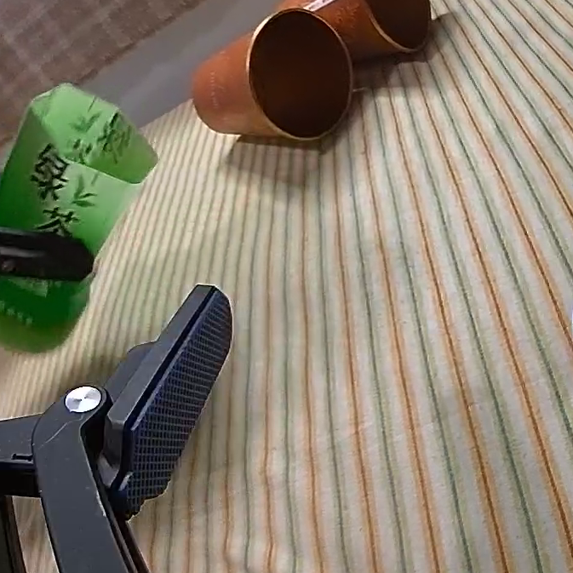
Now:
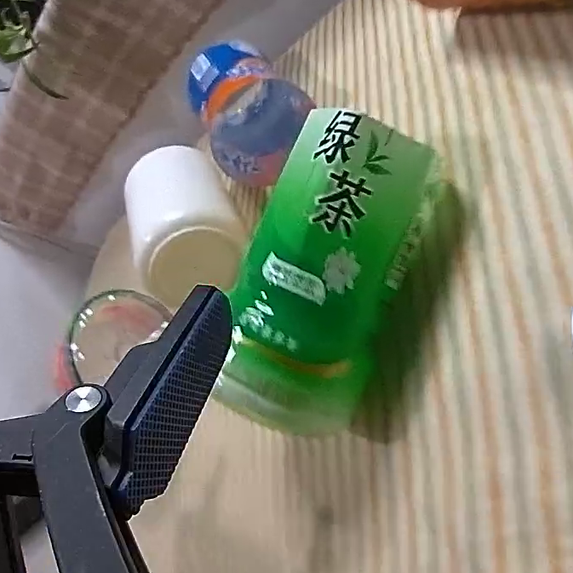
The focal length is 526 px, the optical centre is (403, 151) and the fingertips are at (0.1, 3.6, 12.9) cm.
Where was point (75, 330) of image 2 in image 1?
out of view
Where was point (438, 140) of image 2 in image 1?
[188, 229]
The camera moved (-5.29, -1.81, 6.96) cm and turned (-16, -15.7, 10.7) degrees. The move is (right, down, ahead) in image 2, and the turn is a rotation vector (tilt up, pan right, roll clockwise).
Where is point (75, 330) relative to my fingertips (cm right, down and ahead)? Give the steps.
Same point in image 1: out of view, so can't triangulate
Depth ≈ 24.6 cm
Right of the camera ≈ -18.8 cm
Down from the camera ≈ 10.3 cm
From the fingertips = (right, down, depth) - fingertips = (-18.8, 10.3, 24.6) - (0.1, 3.6, 12.9) = (-18.9, 6.7, 11.7) cm
Would closing now pinch that exact spot? no
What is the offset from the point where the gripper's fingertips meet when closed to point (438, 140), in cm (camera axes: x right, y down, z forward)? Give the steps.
Same point in image 1: (188, 229)
Lens distortion: too large to triangulate
Depth ≈ 23.2 cm
Right of the camera = (x - centre x) · depth / focal length = (438 - 403) · 23.2 / 526 = 1.5 cm
Down from the camera = (y - centre y) · depth / focal length = (140 - 151) · 23.2 / 526 = -0.5 cm
From the fingertips = (right, down, depth) - fingertips = (1.5, -0.5, 23.2) - (0.1, 3.6, 12.9) = (1.4, -4.1, 10.3) cm
Would closing now pinch that exact spot? no
